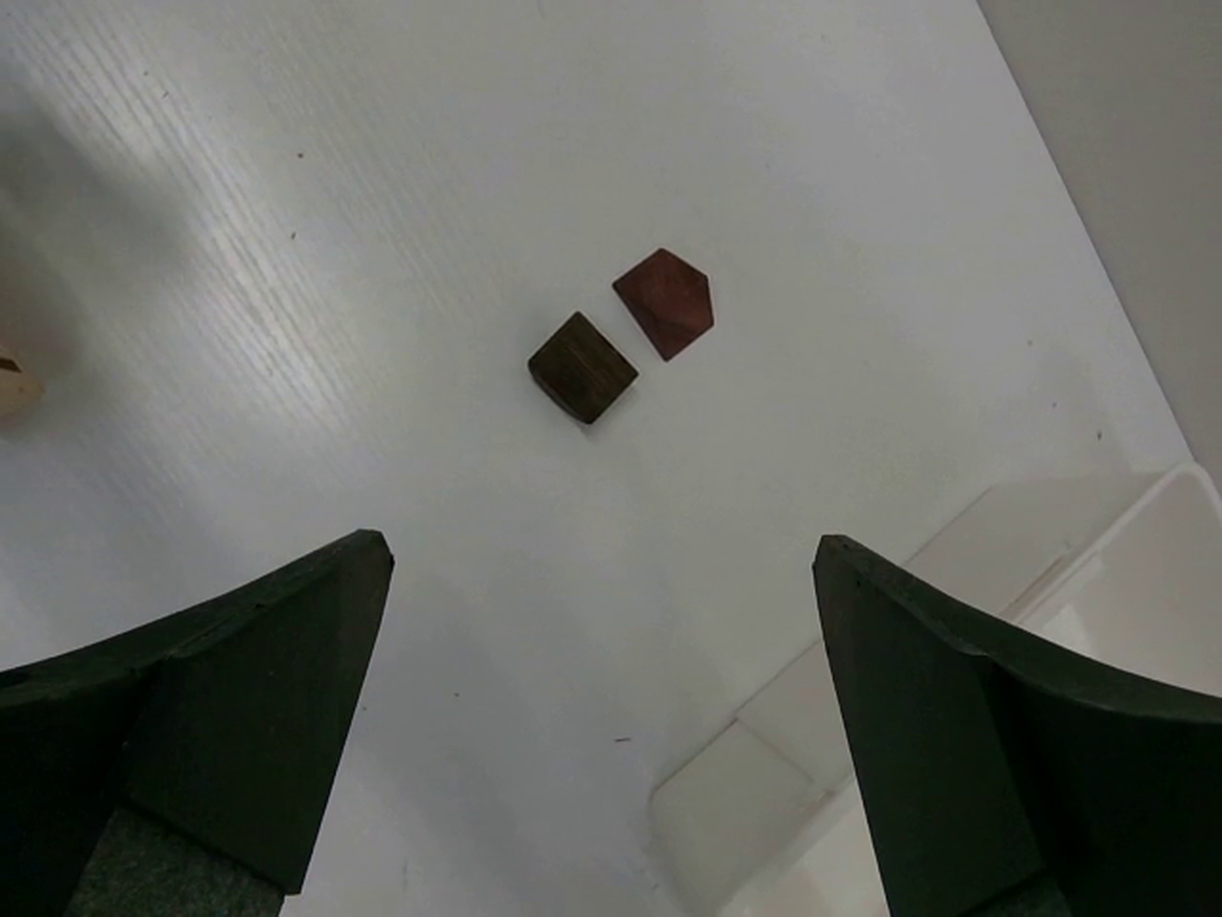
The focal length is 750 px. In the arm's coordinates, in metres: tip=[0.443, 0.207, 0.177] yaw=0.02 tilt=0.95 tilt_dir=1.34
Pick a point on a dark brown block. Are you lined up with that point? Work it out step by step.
Dark brown block: pixel (579, 367)
Going straight down, the gripper lands at: (484, 513)
Gap right in the image ≈ 0.033 m
Gap up in the image ≈ 0.057 m
Image right, in the arm's axes = (cos(yaw), sin(yaw)) = (cos(0.02), sin(0.02)) = (1.000, 0.020)
Image up, in the arm's axes = (-sin(yaw), cos(yaw)) = (-0.020, 1.000)
Move = gap right × image right + gap up × image up = 0.033 × (1.000, 0.020) + 0.057 × (-0.020, 1.000) = (0.032, 0.058) m
Target = tip + move = (0.443, 0.207) + (0.032, 0.058) = (0.475, 0.265) m
Distance to move = √(0.032² + 0.058²) = 0.066 m
Lined up (within 0.02 m)? 0.066 ≥ 0.02, so no
